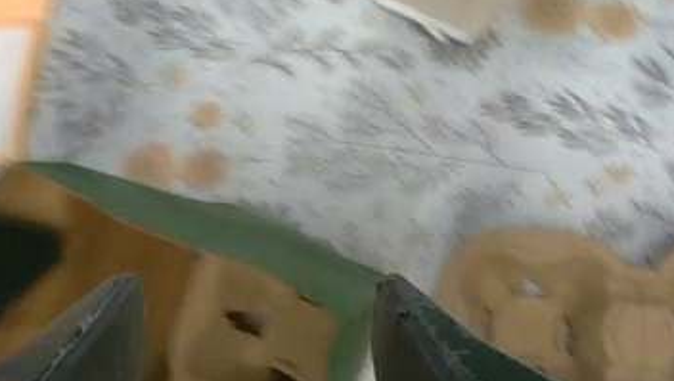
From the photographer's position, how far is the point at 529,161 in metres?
0.533

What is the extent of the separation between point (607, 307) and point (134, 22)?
37.0cm

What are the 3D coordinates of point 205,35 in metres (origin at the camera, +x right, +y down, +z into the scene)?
(-0.094, -0.110, 0.582)

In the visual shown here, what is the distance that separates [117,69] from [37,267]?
1.117 feet

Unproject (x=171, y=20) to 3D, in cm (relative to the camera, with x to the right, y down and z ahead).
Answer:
(-12.0, -12.3, 58.8)

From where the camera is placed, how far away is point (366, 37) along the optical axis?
0.566 m

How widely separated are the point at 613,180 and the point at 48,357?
18.59 inches

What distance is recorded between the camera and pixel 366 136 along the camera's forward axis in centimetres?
55.0

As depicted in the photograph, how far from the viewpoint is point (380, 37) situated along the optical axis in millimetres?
564

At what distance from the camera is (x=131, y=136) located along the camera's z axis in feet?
1.876

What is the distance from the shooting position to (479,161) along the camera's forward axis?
0.537 m

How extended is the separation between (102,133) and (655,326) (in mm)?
372

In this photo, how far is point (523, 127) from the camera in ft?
1.768

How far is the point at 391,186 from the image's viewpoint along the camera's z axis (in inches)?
21.29

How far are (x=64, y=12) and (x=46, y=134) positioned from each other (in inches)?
3.77

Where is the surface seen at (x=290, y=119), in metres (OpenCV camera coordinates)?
(-0.033, -0.048, 0.559)

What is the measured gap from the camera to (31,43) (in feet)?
1.946

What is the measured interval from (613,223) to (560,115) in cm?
7.4
